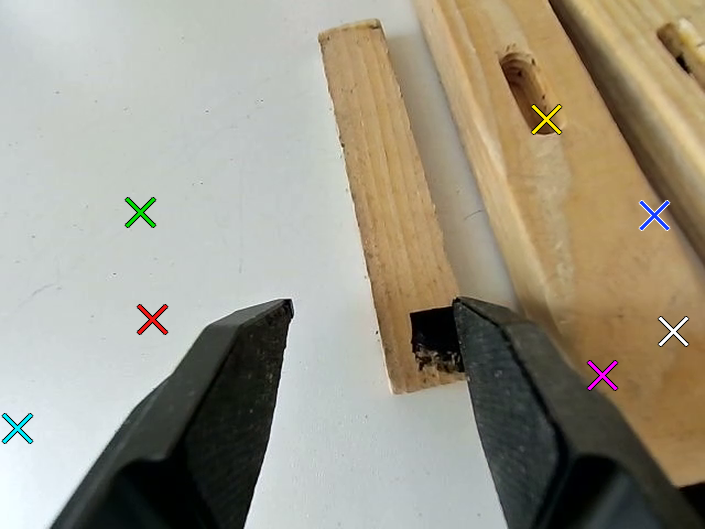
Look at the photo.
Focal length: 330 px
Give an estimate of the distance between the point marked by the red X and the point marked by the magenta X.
14.1 centimetres.
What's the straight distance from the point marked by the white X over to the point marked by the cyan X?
20.6 centimetres.
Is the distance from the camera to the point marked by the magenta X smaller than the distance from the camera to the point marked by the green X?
Yes.
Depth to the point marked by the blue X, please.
9.3 centimetres.
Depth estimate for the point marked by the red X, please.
12.3 centimetres.
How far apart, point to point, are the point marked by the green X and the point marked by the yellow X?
15.5 centimetres.
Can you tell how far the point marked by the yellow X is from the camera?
10.9 centimetres.
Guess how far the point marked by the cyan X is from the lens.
11.5 centimetres.
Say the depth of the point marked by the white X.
8.4 centimetres.
